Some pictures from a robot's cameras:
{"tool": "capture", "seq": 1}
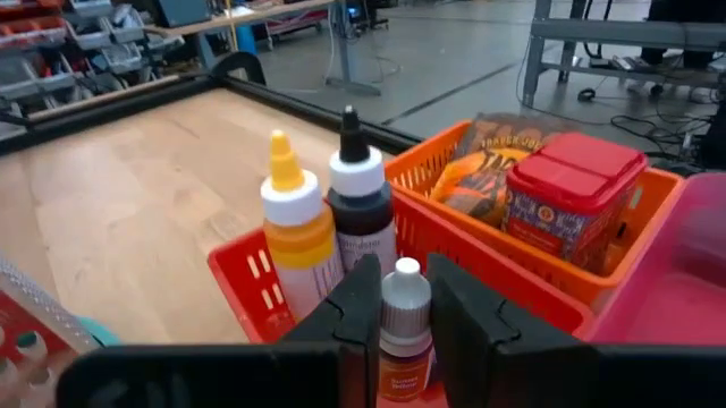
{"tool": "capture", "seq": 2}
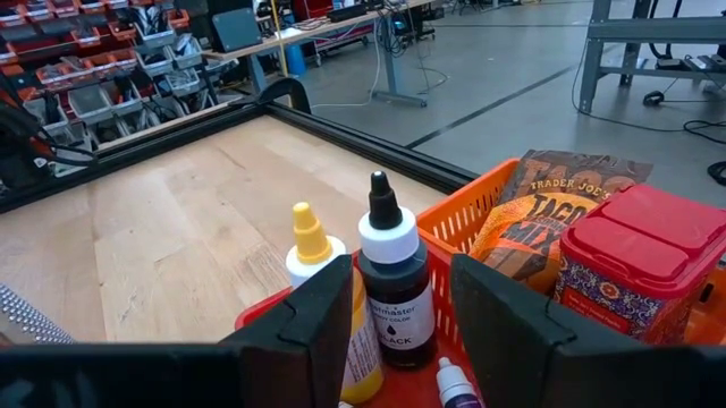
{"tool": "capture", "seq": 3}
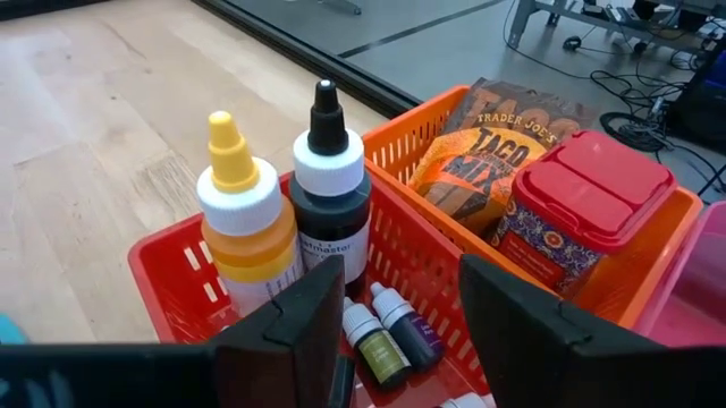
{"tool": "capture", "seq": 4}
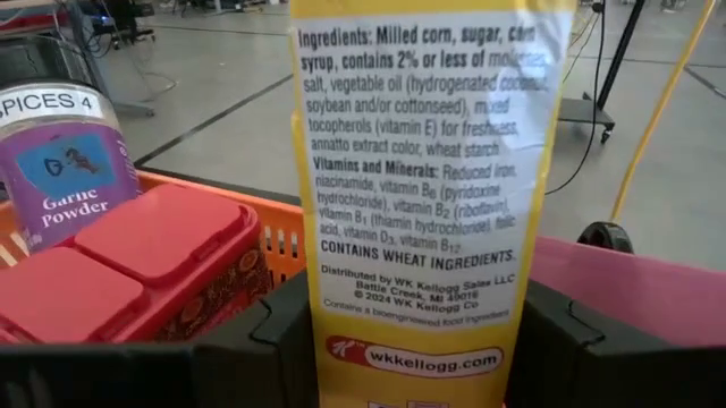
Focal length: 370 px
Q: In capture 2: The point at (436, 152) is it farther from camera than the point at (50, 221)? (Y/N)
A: Y
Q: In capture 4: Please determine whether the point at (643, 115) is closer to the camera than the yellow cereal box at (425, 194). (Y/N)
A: N
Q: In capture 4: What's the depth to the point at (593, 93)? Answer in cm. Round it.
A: I'd say 255 centimetres.
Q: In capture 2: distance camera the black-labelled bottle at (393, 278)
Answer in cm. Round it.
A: Maybe 17 centimetres.
